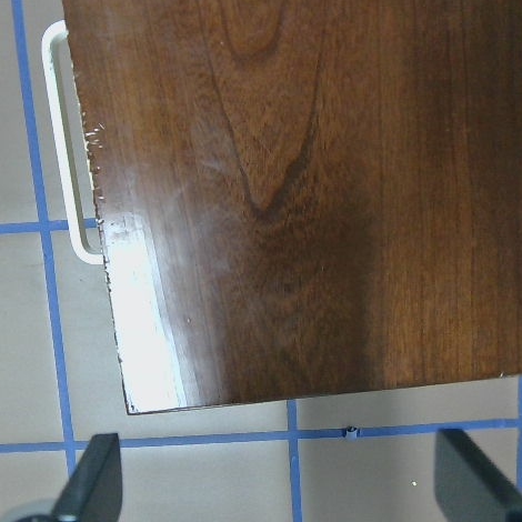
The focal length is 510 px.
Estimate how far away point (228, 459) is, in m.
0.557
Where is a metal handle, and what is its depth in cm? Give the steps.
Position in the image: (57, 32)
Edges: (51, 25), (88, 262)
Span in the image = sqrt((88 - 51)^2 + (262 - 25)^2) = 240 px
Physical span ≈ 16.4 cm
Depth = focal length * physical span / span in the image = 510 * 16.4 / 240 = 34.9 cm
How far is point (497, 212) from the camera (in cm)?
29.6
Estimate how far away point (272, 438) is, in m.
0.552
